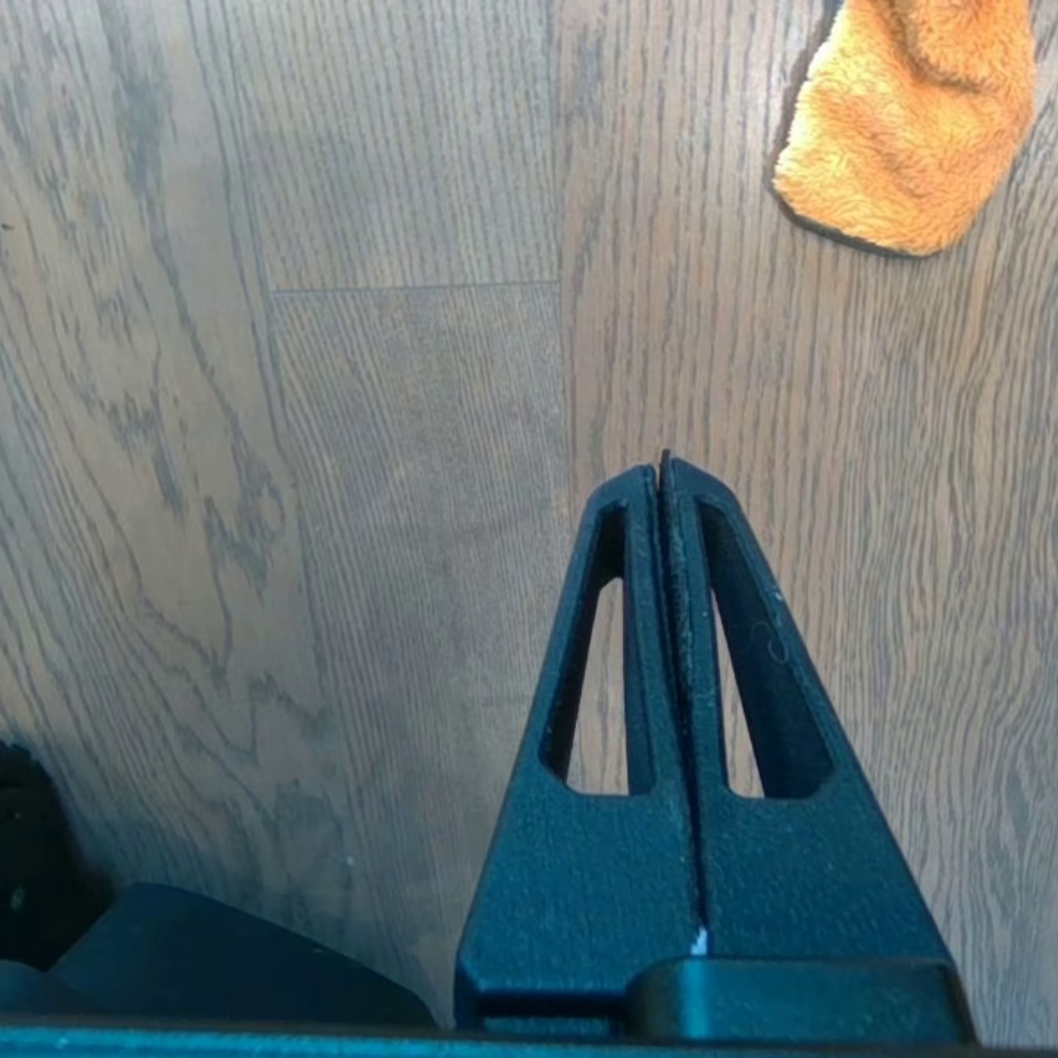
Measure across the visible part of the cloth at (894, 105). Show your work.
True size ~ 8.3 cm
Opposite edges: (807, 78), (1019, 145)
Size in the image = sqrt((1019 - 807)**2 + (145 - 78)**2) = 222 px
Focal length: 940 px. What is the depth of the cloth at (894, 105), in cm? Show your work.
Distance = focal length * true size / size in the image = 940 * 8.3 / 222 = 35.1 cm
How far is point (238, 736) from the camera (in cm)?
48.5
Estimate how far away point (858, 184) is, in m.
0.368
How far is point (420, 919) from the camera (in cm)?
52.6
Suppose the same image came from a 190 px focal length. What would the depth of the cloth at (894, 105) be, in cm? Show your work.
Distance = focal length * true size / size in the image = 190 * 8.3 / 222 = 7.1 cm
